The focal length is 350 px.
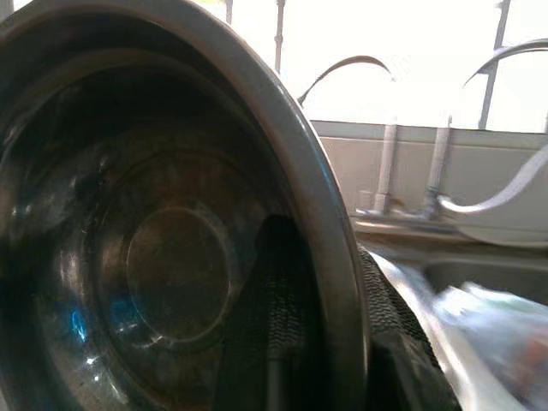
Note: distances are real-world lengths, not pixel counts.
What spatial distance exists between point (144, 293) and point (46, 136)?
2.69 inches

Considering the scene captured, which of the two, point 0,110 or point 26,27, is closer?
point 26,27

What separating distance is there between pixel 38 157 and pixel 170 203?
0.162 ft

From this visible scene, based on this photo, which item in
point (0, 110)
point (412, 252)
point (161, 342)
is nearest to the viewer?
point (0, 110)

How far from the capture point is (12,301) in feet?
0.430

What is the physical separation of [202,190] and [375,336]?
8.4 cm

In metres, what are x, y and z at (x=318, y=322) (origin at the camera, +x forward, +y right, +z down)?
(0.061, 0.008, 0.021)

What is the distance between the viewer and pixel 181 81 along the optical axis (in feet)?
0.332

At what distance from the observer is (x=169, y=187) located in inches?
5.20

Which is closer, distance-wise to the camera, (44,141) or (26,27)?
(26,27)

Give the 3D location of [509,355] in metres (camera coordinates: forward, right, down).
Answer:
(0.353, 0.238, 0.158)

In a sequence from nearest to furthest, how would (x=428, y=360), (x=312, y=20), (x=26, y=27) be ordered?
(x=428, y=360) → (x=26, y=27) → (x=312, y=20)

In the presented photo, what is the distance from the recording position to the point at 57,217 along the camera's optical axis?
5.37 inches

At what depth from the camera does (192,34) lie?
0.064 meters

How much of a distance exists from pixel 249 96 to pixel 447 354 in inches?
15.07

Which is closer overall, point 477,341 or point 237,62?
point 237,62

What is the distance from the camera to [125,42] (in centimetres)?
9.2

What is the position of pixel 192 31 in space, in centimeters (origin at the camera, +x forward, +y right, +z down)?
(6.4, -1.5, -3.1)

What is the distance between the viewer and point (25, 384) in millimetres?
130

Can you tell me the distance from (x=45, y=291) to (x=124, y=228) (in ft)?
0.130

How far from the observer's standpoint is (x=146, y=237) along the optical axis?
0.138m

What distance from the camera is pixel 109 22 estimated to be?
83mm

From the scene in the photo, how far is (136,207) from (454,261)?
1.987 ft
